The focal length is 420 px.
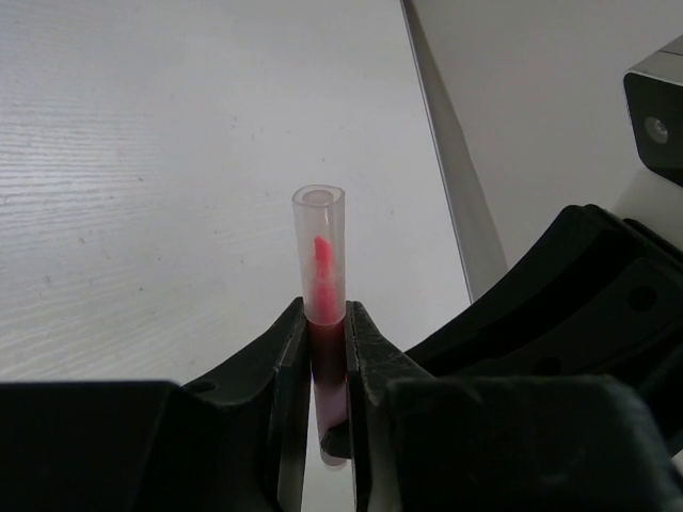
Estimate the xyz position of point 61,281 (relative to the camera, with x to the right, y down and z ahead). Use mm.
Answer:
(-137, 9, 200)

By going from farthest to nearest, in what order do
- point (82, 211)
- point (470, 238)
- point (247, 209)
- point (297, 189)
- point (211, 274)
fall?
point (470, 238)
point (297, 189)
point (247, 209)
point (211, 274)
point (82, 211)

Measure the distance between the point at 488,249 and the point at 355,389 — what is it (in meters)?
0.654

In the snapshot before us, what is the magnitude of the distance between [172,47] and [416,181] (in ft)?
1.142

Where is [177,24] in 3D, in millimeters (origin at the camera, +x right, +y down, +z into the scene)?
(-111, -159, 275)

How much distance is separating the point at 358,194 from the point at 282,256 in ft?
0.438

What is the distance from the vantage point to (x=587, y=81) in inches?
22.77

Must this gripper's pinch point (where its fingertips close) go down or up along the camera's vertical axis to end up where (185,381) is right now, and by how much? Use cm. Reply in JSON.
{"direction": "down", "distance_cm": 5.4}

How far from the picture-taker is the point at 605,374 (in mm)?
122

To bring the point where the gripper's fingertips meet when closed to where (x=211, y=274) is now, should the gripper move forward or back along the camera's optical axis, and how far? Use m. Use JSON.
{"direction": "forward", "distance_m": 0.121}

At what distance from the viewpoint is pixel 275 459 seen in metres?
0.079

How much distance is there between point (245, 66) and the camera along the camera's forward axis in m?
0.322

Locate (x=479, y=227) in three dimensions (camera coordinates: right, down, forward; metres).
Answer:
(0.222, -0.056, 0.684)

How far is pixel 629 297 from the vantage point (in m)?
0.123

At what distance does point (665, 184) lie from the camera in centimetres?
14.3

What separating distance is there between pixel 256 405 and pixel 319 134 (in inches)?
13.82

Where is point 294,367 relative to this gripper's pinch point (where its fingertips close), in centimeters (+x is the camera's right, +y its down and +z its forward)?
(-0.6, 0.9, -4.9)

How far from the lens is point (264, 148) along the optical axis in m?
0.325

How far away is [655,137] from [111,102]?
0.844 ft

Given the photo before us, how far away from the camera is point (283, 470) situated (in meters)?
0.088

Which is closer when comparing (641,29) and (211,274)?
(211,274)

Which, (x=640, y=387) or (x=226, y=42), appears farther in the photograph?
(x=226, y=42)

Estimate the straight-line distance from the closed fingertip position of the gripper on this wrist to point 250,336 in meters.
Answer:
0.156

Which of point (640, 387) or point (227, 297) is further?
point (227, 297)

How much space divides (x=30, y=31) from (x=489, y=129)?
1.924 ft

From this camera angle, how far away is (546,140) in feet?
2.017

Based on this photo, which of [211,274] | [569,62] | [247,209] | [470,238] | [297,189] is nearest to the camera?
[211,274]
